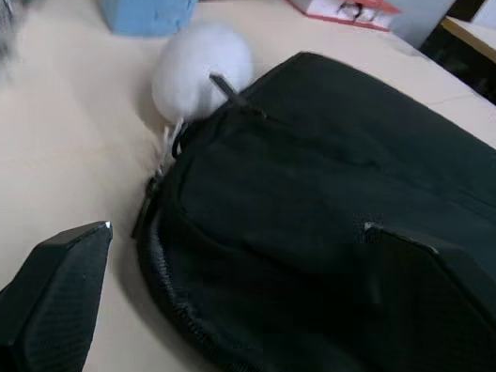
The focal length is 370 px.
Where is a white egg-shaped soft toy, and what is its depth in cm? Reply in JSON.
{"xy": [208, 48], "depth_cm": 20.8}
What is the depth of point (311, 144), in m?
0.19
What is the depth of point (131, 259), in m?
0.15
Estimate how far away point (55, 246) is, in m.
0.08
